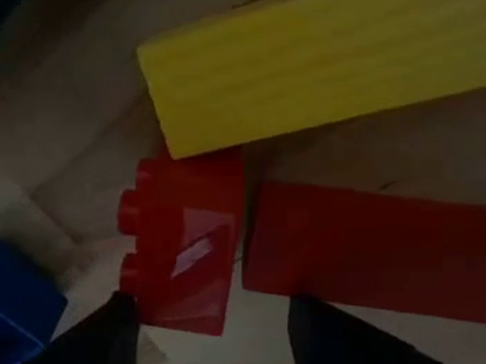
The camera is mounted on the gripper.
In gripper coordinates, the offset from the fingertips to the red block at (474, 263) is 5.6 cm to the right, 1.6 cm up and 0.5 cm back.
